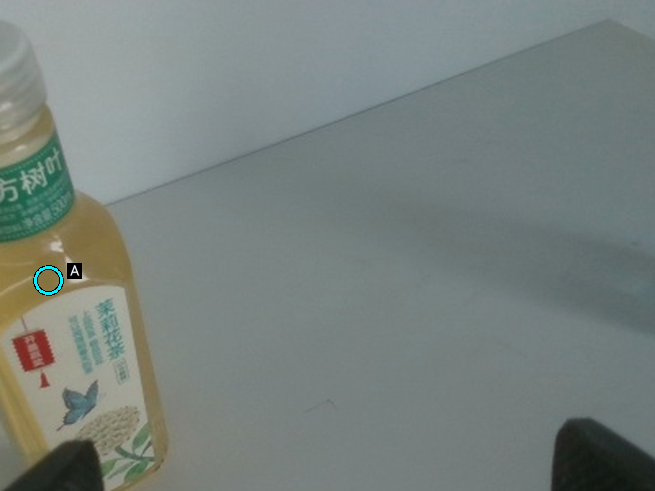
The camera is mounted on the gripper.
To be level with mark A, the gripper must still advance 13.2 cm.
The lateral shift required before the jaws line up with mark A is 9.1 cm left.
